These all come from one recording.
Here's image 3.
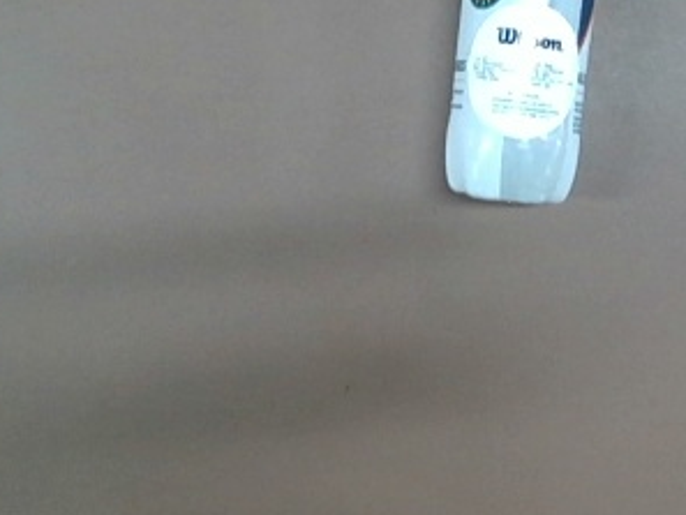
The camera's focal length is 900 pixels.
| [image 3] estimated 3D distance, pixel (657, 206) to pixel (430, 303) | 15.2 cm. |
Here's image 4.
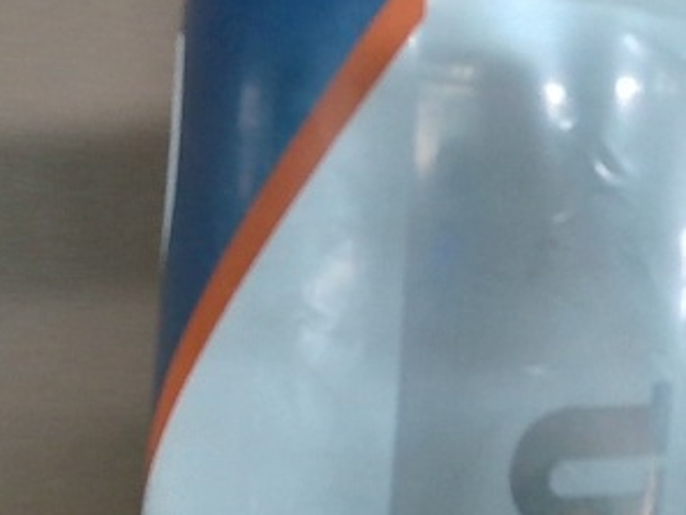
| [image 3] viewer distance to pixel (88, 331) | 60.2 cm. |
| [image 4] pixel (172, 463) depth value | 9.8 cm. |
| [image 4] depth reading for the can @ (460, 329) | 8.5 cm. |
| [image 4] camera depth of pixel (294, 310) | 8.8 cm. |
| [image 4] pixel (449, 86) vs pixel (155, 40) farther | Pixel (155, 40). |
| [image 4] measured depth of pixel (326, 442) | 8.7 cm. |
